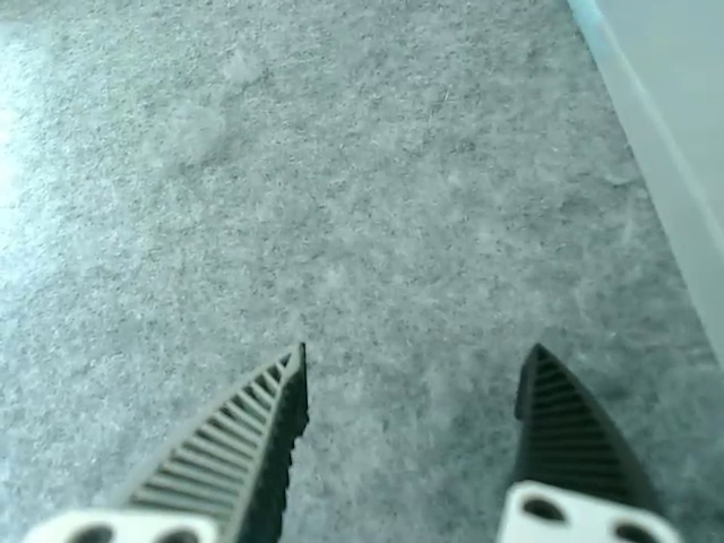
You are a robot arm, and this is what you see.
Could you estimate how far the pouch at x=668, y=125 is from the camera?
(A) 5 inches
(B) 15 inches
(C) 11 inches
(D) 7 inches
=> D
Could you estimate how far pixel x=569, y=113 is from the camera?
(A) 8 inches
(B) 11 inches
(C) 6 inches
(D) 4 inches
=> A
Could you estimate how far pixel x=351, y=285 is from the camera?
(A) 4 inches
(B) 7 inches
=> B
Could you estimate how far pixel x=445, y=346 is from the camera?
(A) 13 inches
(B) 7 inches
=> B
Could you estimate how far pixel x=643, y=434 is from the camera?
(A) 6 inches
(B) 3 inches
=> A
